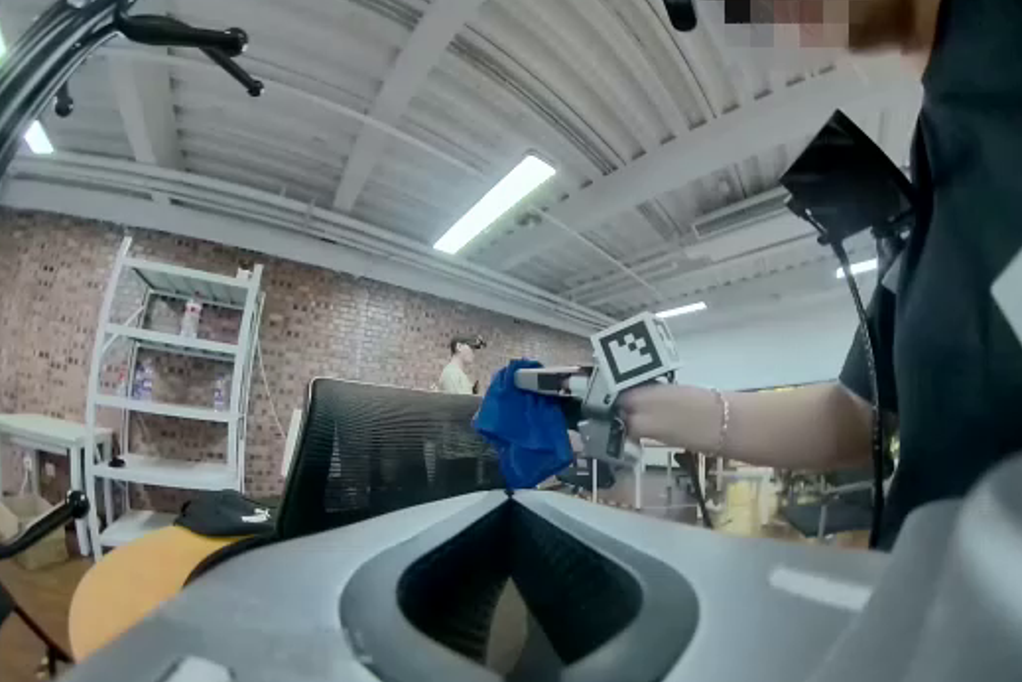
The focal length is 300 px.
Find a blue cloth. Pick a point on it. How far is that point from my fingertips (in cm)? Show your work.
Where the fingertips would meet: pixel (520, 480), depth ≈ 11.0 cm
Blue cloth: pixel (518, 422), depth ≈ 36.4 cm
Forward = object depth − fingertip depth = 36.4 − 11.0 = 25.4 cm
Right of the fingertips ≈ 1.5 cm
Down from the fingertips ≈ 4.6 cm
Straight-line distance = √(forward² + right² + down²) = √(25.4² + 1.5² + 4.6²) = 25.9 cm
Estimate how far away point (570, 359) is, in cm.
470.6
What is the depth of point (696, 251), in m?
2.655
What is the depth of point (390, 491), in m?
0.282
